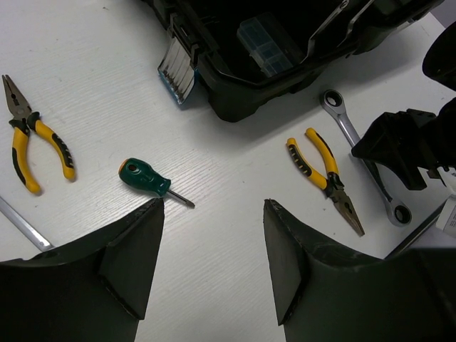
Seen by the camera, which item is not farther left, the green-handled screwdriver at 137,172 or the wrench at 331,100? The wrench
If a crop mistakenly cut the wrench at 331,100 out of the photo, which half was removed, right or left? Right
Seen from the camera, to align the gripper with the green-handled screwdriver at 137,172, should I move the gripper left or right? Left
